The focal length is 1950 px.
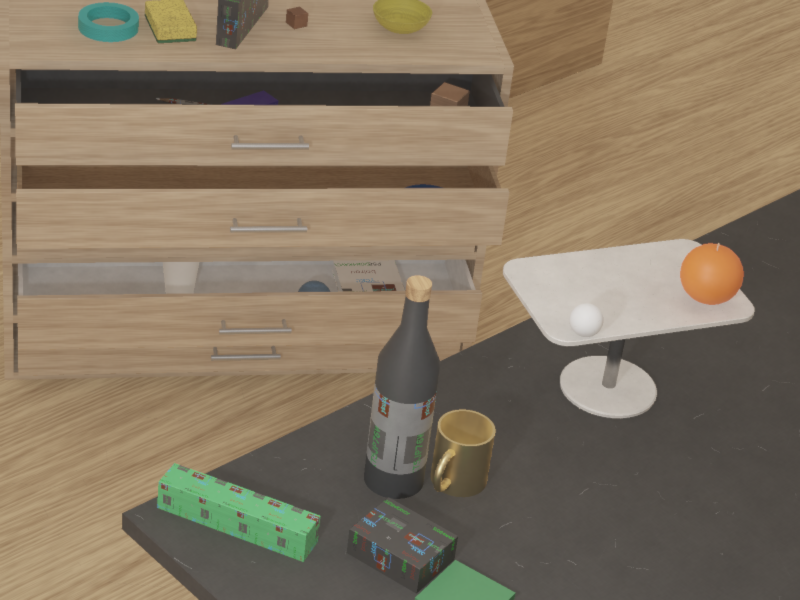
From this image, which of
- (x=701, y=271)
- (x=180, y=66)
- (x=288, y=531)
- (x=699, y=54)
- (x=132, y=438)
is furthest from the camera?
(x=699, y=54)

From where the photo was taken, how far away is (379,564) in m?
2.309

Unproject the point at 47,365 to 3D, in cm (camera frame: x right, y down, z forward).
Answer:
(-66.4, 12.3, 368.1)

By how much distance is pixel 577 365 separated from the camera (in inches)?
105.64

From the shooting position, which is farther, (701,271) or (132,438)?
(132,438)

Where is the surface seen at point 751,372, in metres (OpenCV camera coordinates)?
(0.491, 0.101, 2.725)

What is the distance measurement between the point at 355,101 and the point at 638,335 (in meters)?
1.235

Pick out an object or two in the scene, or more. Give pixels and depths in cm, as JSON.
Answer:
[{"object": "box", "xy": [238, 512], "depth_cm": 231.7}]

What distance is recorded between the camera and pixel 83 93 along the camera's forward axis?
3507 millimetres

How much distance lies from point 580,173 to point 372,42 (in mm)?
1158

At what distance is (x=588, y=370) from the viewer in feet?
8.781

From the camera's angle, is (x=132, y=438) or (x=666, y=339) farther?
(x=132, y=438)

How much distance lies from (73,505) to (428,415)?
4.073 feet

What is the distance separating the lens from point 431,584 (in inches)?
90.29

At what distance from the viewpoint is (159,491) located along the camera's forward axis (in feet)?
7.716

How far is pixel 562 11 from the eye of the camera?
477.6 cm

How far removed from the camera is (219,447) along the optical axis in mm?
3600

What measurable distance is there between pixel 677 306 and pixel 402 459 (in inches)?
16.94
